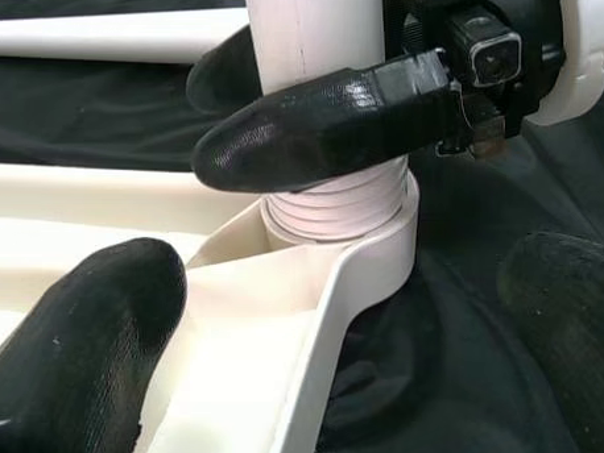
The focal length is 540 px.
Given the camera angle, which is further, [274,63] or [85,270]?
[274,63]

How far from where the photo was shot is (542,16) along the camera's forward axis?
0.445 ft

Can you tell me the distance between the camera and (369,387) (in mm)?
168

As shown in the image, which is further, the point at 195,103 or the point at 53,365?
the point at 195,103

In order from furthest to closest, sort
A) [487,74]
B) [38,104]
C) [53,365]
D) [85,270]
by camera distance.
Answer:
[38,104] > [487,74] > [85,270] > [53,365]

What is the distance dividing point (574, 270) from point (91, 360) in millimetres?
69

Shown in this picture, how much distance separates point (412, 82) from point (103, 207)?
159 mm

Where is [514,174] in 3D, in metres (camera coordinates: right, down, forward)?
(0.093, -0.023, 0.234)

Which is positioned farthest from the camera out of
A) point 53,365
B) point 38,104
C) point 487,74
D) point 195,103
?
point 38,104

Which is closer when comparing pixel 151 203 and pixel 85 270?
pixel 85 270

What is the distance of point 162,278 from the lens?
0.089 m

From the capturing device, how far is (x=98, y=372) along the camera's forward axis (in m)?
0.064

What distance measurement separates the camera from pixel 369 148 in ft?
0.445

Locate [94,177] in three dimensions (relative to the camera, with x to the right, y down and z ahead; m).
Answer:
(-0.091, -0.022, 0.232)

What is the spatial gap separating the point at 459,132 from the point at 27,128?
30.1 centimetres

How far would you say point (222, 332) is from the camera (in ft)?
0.565

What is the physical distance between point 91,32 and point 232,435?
1.121 ft

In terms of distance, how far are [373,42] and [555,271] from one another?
8.7cm

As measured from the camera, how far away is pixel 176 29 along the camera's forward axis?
36.8cm

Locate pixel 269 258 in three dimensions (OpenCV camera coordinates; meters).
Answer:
(-0.011, 0.010, 0.171)

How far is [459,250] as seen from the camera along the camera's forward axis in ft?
0.684

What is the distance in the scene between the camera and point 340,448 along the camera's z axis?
15.4 centimetres
